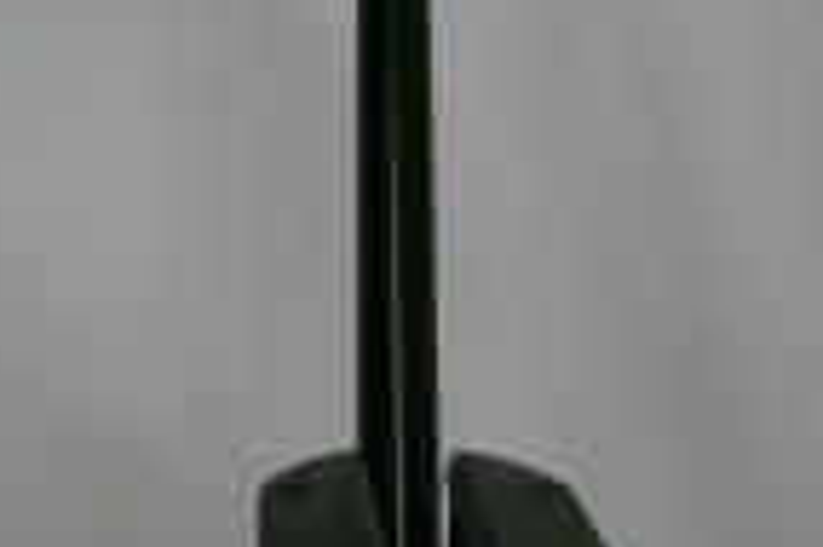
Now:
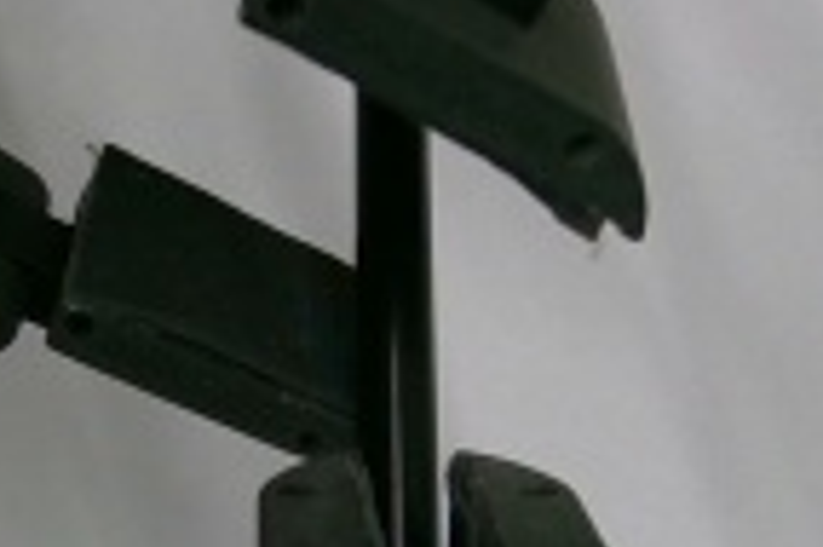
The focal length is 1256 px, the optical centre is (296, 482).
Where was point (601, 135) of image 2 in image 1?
moved
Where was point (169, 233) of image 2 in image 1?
moved
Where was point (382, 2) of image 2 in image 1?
moved
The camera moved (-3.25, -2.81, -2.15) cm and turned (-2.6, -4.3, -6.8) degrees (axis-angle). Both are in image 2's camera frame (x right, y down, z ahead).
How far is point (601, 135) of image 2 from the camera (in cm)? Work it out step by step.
Match in image 1: it moved, so can't triangulate
Depth by eye ~ 10.8 cm
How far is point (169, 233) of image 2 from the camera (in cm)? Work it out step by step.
Match in image 1: it moved, so can't triangulate
Depth by eye ~ 13.1 cm
